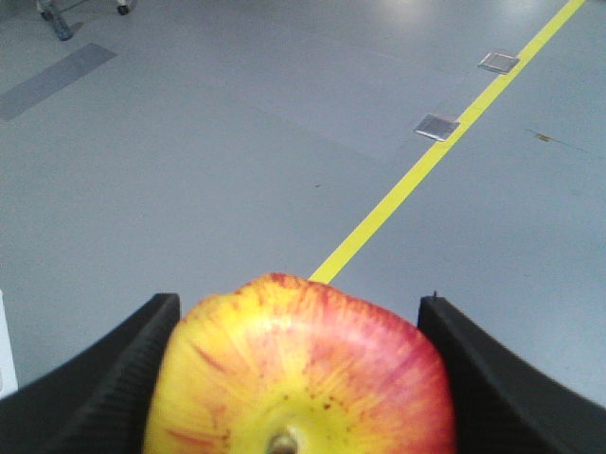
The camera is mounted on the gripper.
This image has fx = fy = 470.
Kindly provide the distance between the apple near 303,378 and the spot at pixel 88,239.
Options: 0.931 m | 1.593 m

1.593 m

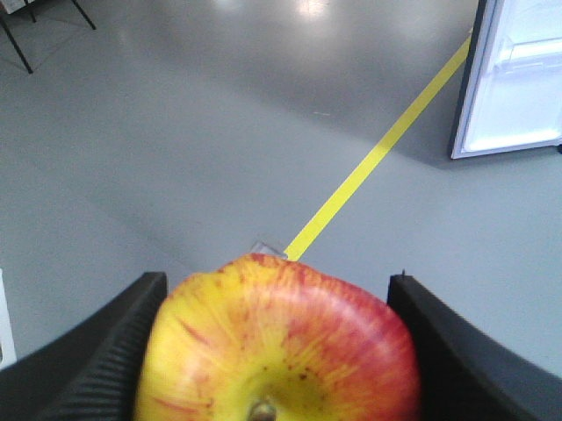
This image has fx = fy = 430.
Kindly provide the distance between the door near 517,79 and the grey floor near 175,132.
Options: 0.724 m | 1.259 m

1.259 m

